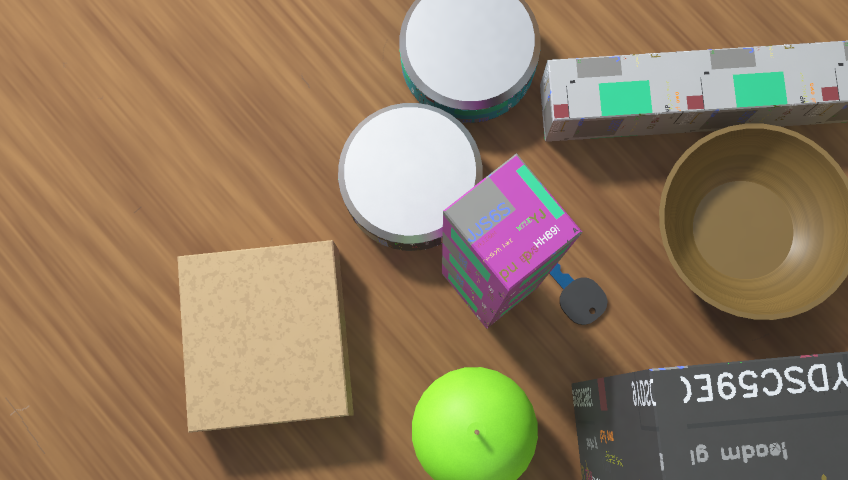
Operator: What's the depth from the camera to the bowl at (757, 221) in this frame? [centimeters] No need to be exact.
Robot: about 58 centimeters
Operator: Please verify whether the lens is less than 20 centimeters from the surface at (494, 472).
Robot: no
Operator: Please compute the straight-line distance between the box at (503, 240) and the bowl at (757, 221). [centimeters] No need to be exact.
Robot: about 25 centimeters
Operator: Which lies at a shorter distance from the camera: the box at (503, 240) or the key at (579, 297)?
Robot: the box
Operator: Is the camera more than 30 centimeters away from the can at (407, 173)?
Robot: yes
